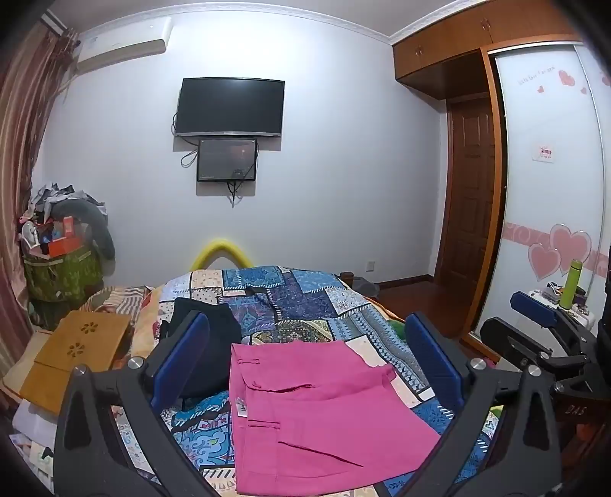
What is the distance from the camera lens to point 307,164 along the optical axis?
1.681 meters

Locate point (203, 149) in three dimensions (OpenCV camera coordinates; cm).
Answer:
(-67.4, -63.4, 133.9)

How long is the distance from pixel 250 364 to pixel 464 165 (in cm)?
243.2

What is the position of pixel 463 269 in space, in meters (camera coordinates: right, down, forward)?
(1.557, 0.230, 1.956)

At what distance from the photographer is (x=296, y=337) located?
604mm

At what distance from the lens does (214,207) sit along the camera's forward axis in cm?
153.8

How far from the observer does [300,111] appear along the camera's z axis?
1550mm

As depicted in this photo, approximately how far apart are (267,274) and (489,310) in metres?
1.375

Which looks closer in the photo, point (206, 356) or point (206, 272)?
point (206, 356)

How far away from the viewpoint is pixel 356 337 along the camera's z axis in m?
0.645

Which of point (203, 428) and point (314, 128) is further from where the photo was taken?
point (314, 128)

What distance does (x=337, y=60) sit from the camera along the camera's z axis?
1.507 meters

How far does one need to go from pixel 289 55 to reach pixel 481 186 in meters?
2.006

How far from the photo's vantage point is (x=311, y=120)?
1596mm

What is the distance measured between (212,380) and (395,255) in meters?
2.093

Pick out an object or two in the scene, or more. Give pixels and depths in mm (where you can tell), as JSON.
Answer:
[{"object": "dark folded garment", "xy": [223, 344], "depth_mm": 524}, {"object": "smaller screen", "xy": [227, 161], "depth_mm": 1410}, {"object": "television", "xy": [231, 107], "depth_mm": 1320}, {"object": "patchwork bedspread", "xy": [305, 301], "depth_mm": 845}, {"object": "wooden lap tray", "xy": [76, 355]}]

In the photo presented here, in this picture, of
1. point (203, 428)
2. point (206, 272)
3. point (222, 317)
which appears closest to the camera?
point (203, 428)

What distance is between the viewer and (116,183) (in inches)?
48.39
